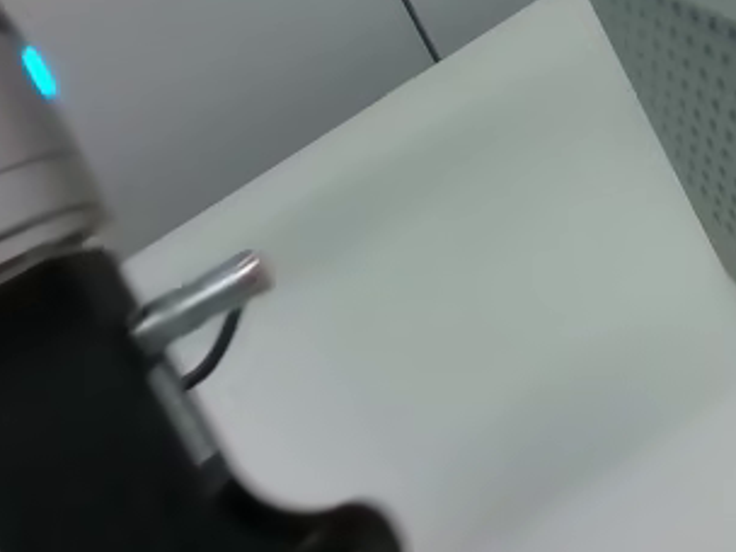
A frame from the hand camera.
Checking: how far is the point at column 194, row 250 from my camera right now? 76.3 cm.
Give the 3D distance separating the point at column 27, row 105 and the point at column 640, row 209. 32.4 cm.
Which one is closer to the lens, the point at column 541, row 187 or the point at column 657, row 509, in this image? The point at column 657, row 509.
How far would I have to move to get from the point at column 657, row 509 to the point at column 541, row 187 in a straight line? 22.1 cm.
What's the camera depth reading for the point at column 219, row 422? 60.9 cm.
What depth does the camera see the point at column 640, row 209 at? 57.9 cm.
